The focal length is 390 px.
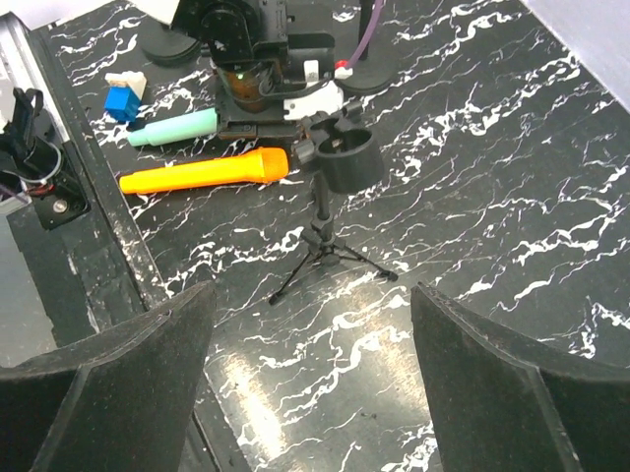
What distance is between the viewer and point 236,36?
31.9 centimetres

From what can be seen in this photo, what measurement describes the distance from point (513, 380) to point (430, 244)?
18.21 inches

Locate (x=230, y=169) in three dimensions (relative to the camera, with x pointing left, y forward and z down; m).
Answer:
(0.115, 0.524, -0.095)

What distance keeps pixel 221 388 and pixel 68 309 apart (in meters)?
0.236

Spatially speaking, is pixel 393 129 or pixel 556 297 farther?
pixel 393 129

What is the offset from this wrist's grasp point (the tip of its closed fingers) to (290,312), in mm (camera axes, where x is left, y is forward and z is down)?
(30, 351, 74)

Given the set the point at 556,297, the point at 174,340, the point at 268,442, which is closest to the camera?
the point at 174,340

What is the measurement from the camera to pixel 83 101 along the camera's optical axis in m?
0.606

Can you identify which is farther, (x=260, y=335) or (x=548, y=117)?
(x=548, y=117)

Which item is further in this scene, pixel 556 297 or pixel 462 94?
pixel 462 94

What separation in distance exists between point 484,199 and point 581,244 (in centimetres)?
13.8

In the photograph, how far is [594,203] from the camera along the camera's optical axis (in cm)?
52.6

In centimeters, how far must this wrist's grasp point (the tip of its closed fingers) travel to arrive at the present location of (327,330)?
35.6

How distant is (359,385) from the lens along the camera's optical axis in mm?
472

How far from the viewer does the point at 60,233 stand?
1.785ft

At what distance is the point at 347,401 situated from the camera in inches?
18.39

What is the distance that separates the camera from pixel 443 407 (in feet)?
0.361

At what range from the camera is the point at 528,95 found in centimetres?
57.7

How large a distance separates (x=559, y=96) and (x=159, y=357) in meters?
0.674

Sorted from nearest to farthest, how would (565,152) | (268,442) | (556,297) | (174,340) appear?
(174,340) → (268,442) → (556,297) → (565,152)

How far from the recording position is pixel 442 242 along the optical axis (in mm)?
518

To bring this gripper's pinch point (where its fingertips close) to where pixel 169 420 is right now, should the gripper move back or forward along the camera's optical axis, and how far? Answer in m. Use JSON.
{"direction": "back", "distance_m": 0.046}

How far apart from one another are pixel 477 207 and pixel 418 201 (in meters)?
0.081

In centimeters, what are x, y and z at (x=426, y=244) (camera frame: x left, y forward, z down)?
(-14.9, 51.9, 0.6)

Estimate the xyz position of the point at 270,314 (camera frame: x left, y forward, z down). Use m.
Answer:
(0.059, 0.500, 0.096)

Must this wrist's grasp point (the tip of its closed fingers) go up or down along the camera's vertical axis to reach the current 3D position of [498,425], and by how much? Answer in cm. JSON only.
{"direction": "down", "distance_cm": 1.8}

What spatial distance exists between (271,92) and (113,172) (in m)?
0.302
